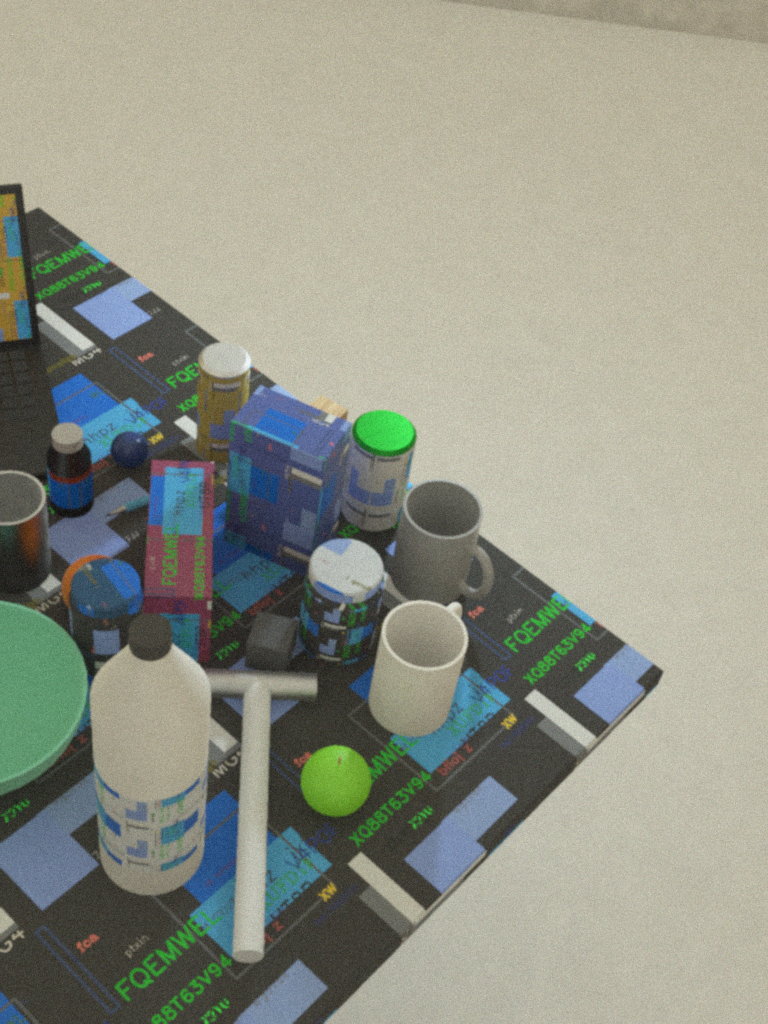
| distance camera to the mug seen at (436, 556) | 135cm |
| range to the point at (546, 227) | 311cm |
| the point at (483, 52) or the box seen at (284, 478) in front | The box seen at (284, 478) |
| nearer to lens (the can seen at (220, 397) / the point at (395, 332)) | The can seen at (220, 397) |
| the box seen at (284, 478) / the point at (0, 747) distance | 36cm |
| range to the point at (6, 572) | 133cm |
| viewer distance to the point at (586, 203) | 319cm |
